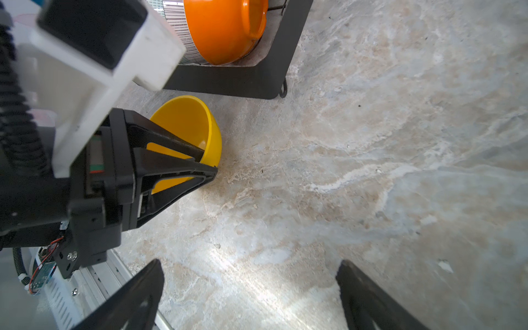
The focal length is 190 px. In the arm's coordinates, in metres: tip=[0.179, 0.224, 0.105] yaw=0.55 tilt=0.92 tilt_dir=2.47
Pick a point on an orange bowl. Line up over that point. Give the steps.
Orange bowl: at (226, 24)
Going straight down, the gripper lands at: (294, 258)
Offset right in the image ~ -0.039 m
Offset up in the image ~ 0.216 m
Image right, in the arm's axes = (cos(yaw), sin(yaw)) = (cos(0.55), sin(0.55)) = (0.853, 0.523)
Image up, in the arm's axes = (-sin(yaw), cos(yaw)) = (-0.523, 0.853)
Move = offset right * image right + offset up * image up = -0.039 * (0.853, 0.523) + 0.216 * (-0.523, 0.853) = (-0.146, 0.164) m
New position = tip + move = (0.179, 0.224) + (-0.146, 0.164) = (0.033, 0.388) m
Length of the move = sqrt((-0.146)**2 + 0.164**2) = 0.220 m
Lined up to begin with (within 0.02 m)? 0.220 >= 0.02, so no
